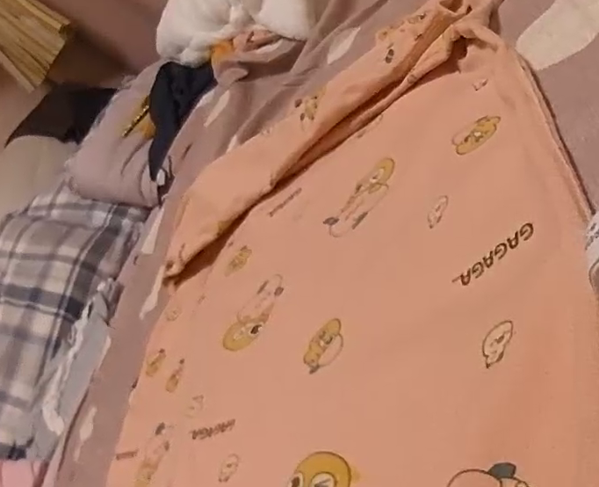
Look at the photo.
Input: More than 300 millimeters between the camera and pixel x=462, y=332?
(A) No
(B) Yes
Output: A
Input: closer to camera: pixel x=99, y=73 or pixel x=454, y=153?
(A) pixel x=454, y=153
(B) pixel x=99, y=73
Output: A
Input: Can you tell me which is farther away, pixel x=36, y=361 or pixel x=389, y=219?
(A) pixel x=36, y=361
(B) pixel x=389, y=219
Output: A
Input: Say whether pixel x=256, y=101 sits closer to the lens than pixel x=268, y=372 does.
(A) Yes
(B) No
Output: B
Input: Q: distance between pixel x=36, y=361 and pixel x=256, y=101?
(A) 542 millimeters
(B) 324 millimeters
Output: A
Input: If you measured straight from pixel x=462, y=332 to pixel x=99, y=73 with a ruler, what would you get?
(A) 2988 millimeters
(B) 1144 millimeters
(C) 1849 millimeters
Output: C
